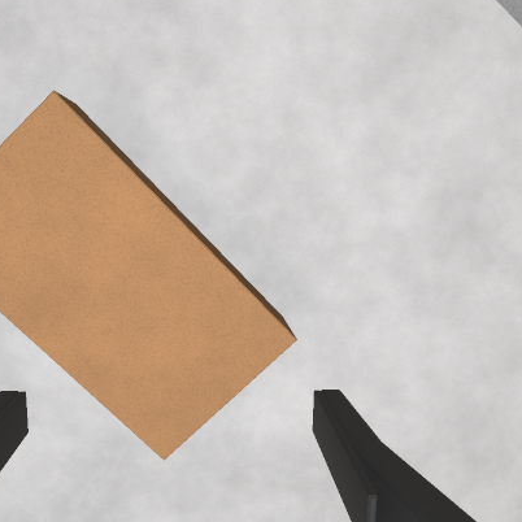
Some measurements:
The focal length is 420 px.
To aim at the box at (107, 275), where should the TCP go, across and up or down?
Move 5.0 cm left and 0.9 cm up.

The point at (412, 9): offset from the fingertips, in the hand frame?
15.0 cm right, 18.1 cm up and 18.7 cm forward to reach the point at (412, 9).

